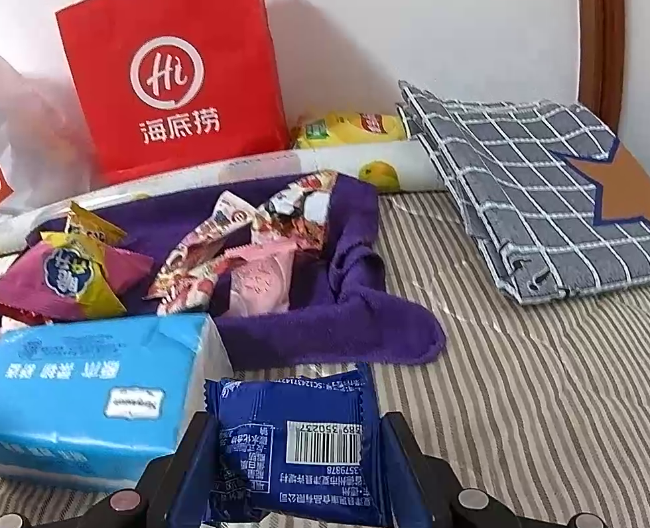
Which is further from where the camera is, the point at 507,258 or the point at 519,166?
the point at 519,166

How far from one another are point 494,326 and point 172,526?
0.799 feet

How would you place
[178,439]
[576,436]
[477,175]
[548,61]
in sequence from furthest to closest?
[548,61]
[477,175]
[576,436]
[178,439]

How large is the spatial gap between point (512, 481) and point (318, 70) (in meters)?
0.511

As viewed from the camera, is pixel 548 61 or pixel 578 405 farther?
pixel 548 61

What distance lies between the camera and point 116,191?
401 mm

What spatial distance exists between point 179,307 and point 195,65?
277mm

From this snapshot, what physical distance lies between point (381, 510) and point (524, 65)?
615mm

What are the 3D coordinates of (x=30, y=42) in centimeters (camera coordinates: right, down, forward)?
(-42.1, -35.3, 42.1)

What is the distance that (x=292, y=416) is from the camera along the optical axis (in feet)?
0.353

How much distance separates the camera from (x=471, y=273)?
308mm

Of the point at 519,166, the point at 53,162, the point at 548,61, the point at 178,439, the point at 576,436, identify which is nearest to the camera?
the point at 178,439

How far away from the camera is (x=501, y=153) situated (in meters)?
0.391

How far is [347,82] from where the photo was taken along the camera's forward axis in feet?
1.697

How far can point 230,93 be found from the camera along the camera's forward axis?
0.399m

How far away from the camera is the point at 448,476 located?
81 mm

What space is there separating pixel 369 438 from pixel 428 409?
117 millimetres

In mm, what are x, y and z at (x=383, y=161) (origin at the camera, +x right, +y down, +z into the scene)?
(59, -104, 404)

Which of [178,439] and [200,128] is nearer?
[178,439]

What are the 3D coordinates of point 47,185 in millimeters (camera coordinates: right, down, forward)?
(-336, -109, 413)

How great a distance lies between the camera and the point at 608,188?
346 mm

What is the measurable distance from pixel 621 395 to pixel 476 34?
0.491 meters

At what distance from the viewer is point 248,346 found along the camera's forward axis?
23.0 cm
